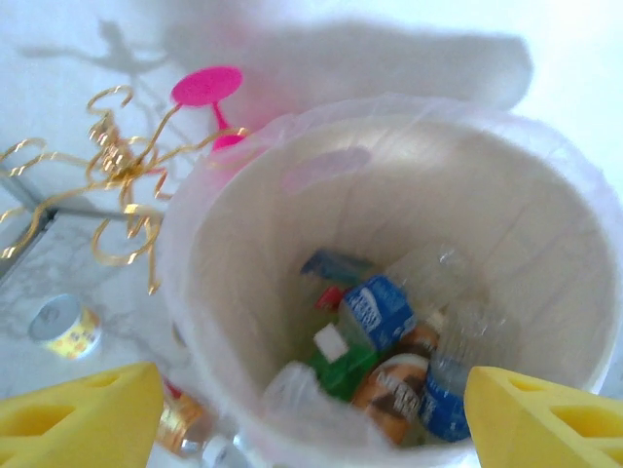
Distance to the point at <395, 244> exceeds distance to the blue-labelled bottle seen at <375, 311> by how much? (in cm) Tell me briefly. The point at <395, 244> is farther by 7.9 cm.
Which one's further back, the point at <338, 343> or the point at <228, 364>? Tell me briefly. The more distant is the point at <338, 343>.
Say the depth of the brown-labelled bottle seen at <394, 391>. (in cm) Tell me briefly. Its depth is about 33.3 cm.
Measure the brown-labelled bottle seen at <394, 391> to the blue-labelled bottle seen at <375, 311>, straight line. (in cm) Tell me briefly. It's about 7.0 cm.
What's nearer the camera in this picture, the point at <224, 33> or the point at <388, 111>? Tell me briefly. The point at <388, 111> is nearer.
